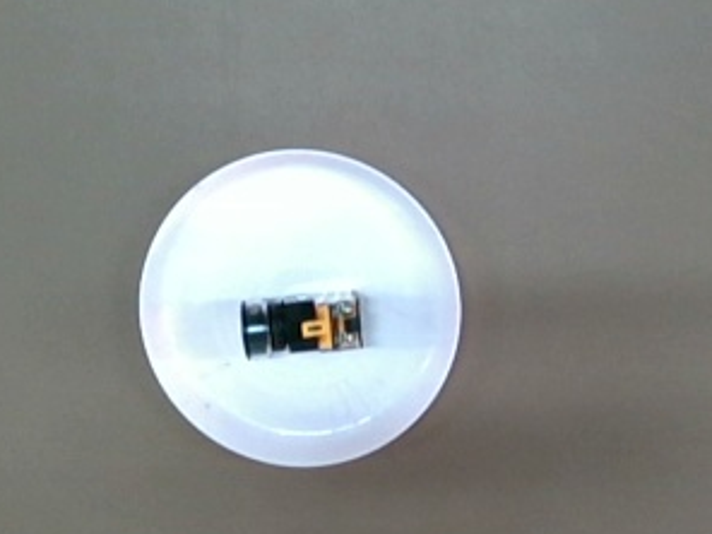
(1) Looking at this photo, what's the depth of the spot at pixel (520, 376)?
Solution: 55.0 centimeters
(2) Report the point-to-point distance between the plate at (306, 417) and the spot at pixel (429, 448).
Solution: 7.7 centimeters
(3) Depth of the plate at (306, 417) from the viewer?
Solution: 55.8 centimeters
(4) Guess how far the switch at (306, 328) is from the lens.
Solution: 51.9 centimeters
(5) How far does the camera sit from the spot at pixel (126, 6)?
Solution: 53.7 centimeters
